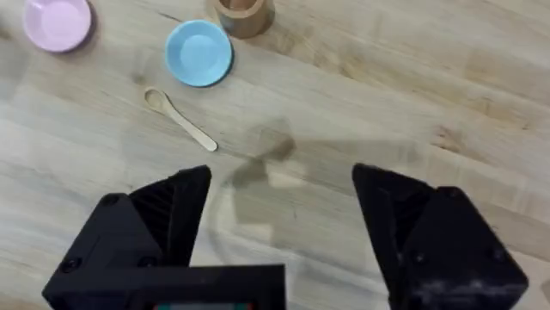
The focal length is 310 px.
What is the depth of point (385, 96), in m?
0.391
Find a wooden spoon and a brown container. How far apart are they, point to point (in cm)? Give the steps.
Wooden spoon: at (181, 119), depth ≈ 38.2 cm
Brown container: at (245, 13), depth ≈ 32.9 cm
Offset in the image plane ≈ 13.4 cm
Depth offset = 38.2 − 32.9 = 5.3 cm
Total distance = √(offset in the image plane² + depth offset²) = √(13.4² + 5.3²) = 14.4 cm
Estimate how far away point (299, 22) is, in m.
0.389
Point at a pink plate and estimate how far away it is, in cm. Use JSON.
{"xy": [57, 21], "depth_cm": 37.6}
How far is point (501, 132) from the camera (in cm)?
39.4
